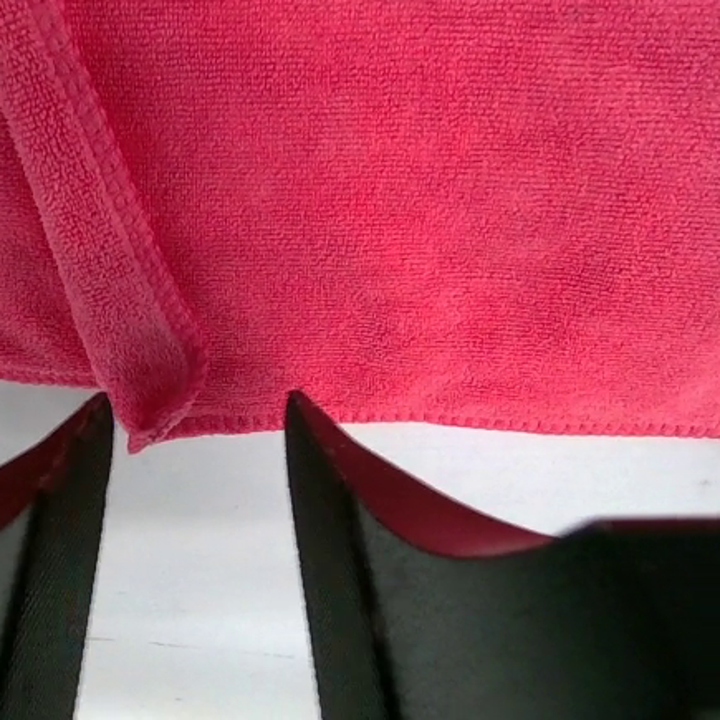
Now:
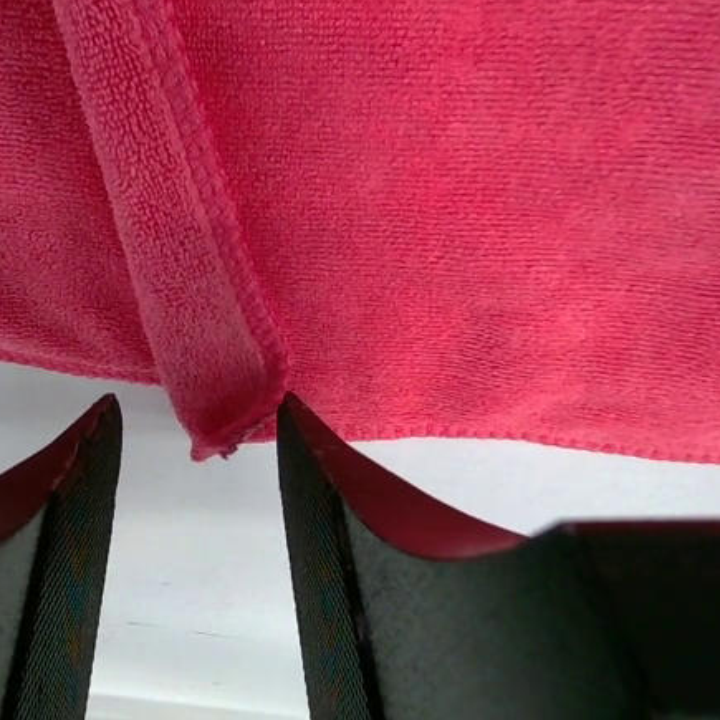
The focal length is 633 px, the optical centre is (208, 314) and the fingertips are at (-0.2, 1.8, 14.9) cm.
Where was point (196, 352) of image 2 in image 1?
[123, 348]
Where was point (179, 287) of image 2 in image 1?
[103, 287]
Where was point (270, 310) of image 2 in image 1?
[187, 307]
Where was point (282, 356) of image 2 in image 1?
[200, 349]
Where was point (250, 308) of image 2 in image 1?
[168, 305]
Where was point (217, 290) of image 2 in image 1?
[137, 289]
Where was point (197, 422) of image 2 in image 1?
[131, 416]
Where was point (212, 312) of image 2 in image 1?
[134, 309]
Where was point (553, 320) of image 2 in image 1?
[431, 306]
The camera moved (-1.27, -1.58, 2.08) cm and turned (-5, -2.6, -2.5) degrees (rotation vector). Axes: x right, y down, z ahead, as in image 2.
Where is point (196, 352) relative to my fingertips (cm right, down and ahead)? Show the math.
Match in image 1: (123, 348)
Lens distortion: small
Corrected for the turn = (123, 348) rotated by (5, 2.6, 2.5) degrees = (152, 290)
Parallax in y = 290 - 352 = -62 px
Pixels from centre = 290 - 314 = -24 px
Depth = (focal length × move down - pixels from centre × move ahead) / parallax = (633 × (-1.58) - (-24) × 2.08) / (-62) = (-1000.14 - (-49.92)) / (-62) = -950.22 / (-62) = 15.3 cm
Right of the camera = (x - centre x) × depth / focal length = (196 - 208) × 15.3 / 633 = -0.3 cm
Down from the camera = (y - centre y) × depth / focal length = (352 - 314) × 15.3 / 633 = 0.9 cm
From the fingertips = (right, down, depth) - fingertips = (-0.3, 0.9, 15.3) - (-0.2, 1.8, 14.9) = (-0.1, -0.9, 0.4) cm
Between the fingers? maybe
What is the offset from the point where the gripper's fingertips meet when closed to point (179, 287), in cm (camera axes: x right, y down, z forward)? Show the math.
Match in image 1: (103, 287)
Lens distortion: small
Corrected for the turn = (103, 287) rotated by (5, 2.6, 2.5) degrees = (134, 228)
Parallax in y = 228 - 287 = -59 px
Pixels from centre = 228 - 314 = -86 px
Depth = (focal length × move down - pixels from centre × move ahead) / parallax = (633 × (-1.58) - (-86) × 2.08) / (-59) = (-1000.14 - (-178.88)) / (-59) = -821.26 / (-59) = 13.9 cm
Right of the camera = (x - centre x) × depth / focal length = (179 - 208) × 13.9 / 633 = -0.6 cm
Down from the camera = (y - centre y) × depth / focal length = (287 - 314) × 13.9 / 633 = -0.6 cm
From the fingertips = (right, down, depth) - fingertips = (-0.6, -0.6, 13.9) - (-0.2, 1.8, 14.9) = (-0.4, -2.4, -1.0) cm
Between the fingers? no
